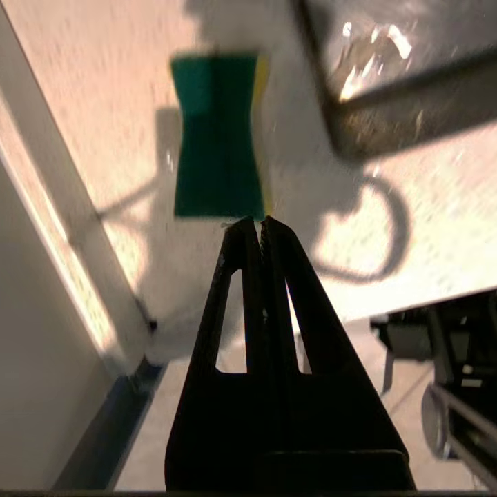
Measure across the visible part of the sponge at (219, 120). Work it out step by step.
Physical span ~ 9.0 cm
Edge pixels: (219, 55), (221, 216)
Span in pixels = sqrt((221 - 219)**2 + (216 - 55)**2) = 161 px
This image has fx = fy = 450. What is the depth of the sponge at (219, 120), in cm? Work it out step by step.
Depth = focal length * physical span / span in pixels = 450 * 9.0 / 161 = 25.2 cm
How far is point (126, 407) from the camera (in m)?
0.297
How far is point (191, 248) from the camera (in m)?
0.305
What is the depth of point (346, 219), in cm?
28.0
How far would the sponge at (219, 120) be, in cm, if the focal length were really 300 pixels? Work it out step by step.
Depth = focal length * physical span / span in pixels = 300 * 9.0 / 161 = 16.8 cm
